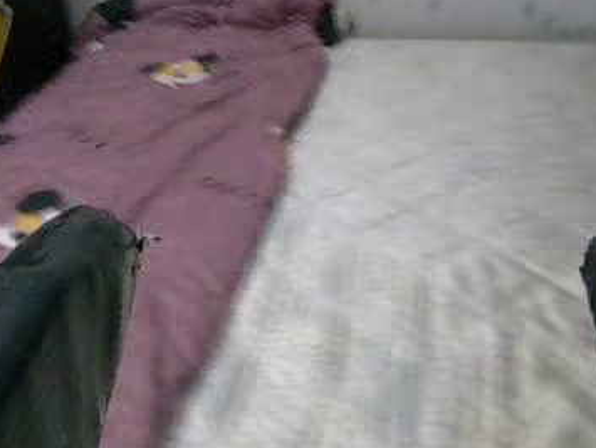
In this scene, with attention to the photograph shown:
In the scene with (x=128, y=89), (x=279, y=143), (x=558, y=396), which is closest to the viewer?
(x=558, y=396)

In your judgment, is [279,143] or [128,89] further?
[128,89]

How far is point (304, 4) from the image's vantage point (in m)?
1.292

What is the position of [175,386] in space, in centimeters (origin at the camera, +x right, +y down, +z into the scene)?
(-10.1, 13.5, 56.8)

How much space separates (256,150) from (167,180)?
5.20 inches

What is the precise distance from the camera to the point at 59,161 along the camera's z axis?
935mm

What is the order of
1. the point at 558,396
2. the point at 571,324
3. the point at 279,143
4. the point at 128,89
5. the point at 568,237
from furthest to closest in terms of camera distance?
the point at 128,89
the point at 279,143
the point at 568,237
the point at 571,324
the point at 558,396

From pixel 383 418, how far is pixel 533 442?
0.117 m

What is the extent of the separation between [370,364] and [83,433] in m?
0.545

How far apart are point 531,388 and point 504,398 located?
0.089 feet

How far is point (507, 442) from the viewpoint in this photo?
0.532 m

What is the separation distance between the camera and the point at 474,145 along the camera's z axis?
968 mm

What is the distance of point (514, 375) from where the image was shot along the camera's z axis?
23.30 inches

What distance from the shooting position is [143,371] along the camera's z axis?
560mm

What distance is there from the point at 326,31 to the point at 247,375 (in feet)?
2.931

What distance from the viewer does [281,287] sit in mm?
711

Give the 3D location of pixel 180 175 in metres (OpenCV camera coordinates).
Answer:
(-0.148, -0.061, 0.869)

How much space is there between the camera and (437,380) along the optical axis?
59.1 centimetres

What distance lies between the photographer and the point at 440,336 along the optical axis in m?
0.638

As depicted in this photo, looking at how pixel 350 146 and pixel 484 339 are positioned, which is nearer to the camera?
pixel 484 339

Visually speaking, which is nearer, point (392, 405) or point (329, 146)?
point (392, 405)

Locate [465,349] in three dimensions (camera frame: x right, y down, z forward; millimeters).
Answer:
(153, 115, 621)

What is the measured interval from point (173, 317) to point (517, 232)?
1.320 feet
